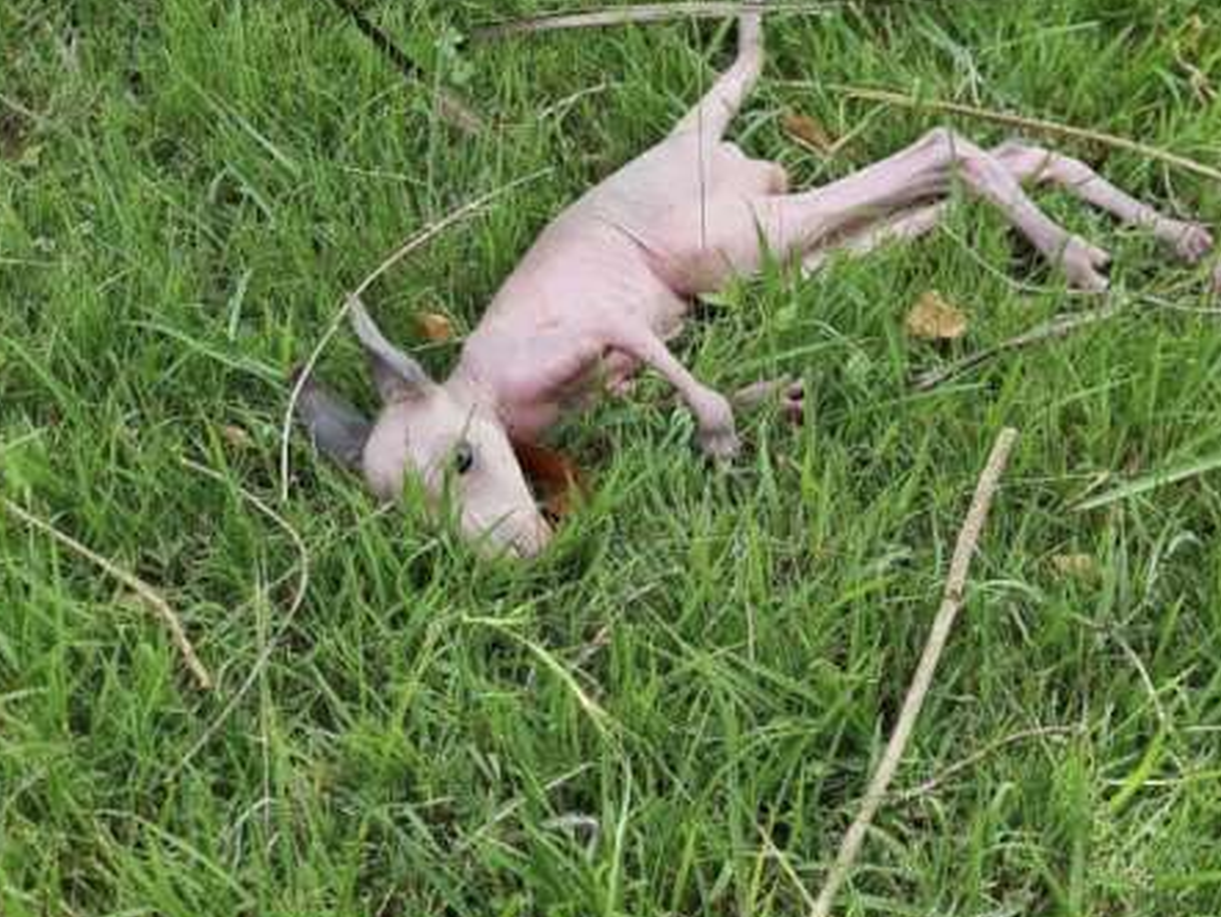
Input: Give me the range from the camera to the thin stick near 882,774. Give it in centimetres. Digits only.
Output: 79
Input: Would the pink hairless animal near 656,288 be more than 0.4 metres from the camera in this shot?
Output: yes
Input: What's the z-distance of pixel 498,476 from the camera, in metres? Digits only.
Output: 0.85
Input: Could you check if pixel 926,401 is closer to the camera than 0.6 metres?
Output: no
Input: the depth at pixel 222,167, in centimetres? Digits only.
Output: 101
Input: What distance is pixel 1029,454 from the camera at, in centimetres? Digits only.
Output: 90
